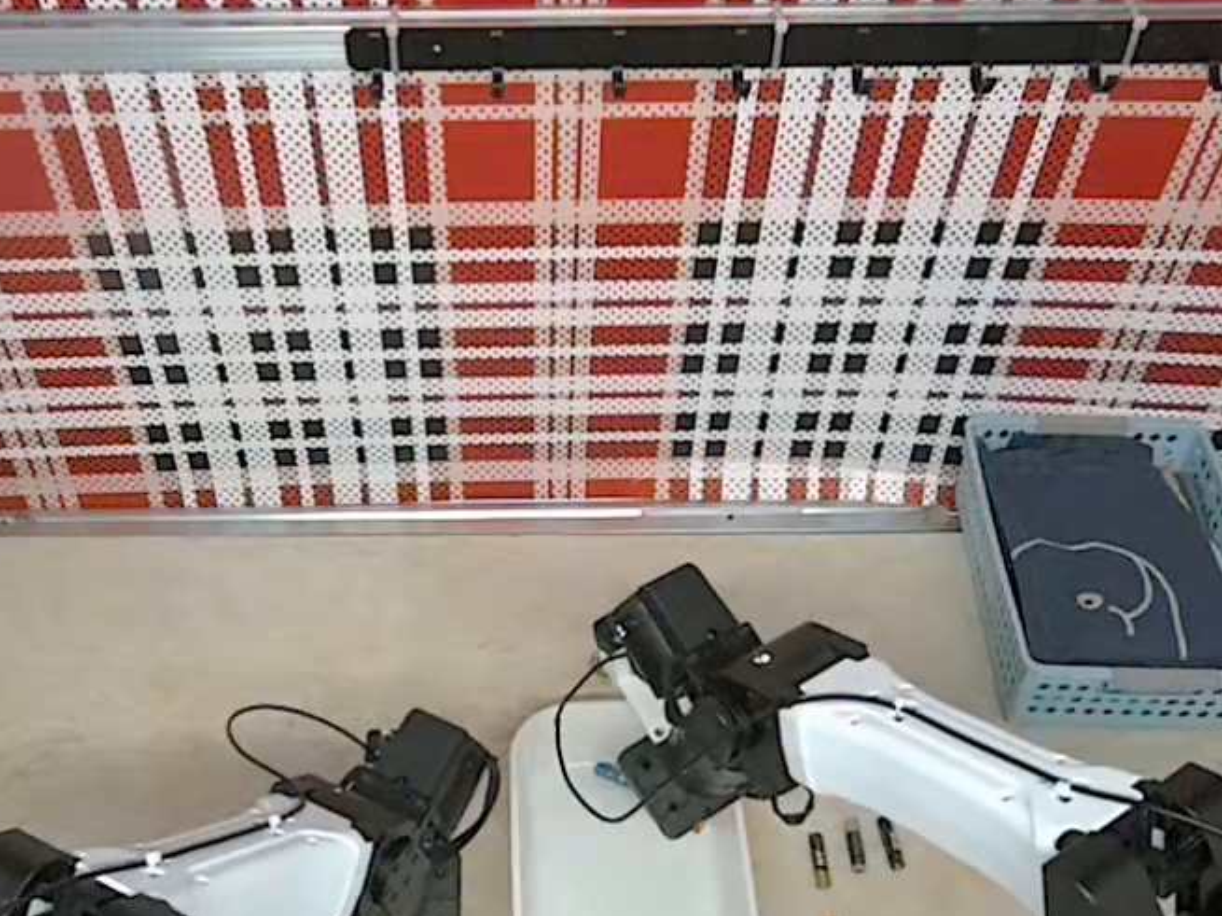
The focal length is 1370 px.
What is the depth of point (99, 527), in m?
1.278
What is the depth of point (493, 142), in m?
1.004
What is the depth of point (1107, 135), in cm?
100.0
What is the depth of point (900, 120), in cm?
99.0
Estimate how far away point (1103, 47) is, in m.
0.904
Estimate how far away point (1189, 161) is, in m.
1.017
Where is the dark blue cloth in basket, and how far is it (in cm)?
(1109, 560), 108.5 cm
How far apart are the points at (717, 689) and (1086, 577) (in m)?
0.498
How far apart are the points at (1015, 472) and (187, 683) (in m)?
0.730
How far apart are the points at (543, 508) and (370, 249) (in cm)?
30.7
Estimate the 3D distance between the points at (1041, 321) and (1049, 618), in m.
0.263
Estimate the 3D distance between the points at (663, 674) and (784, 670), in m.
0.085
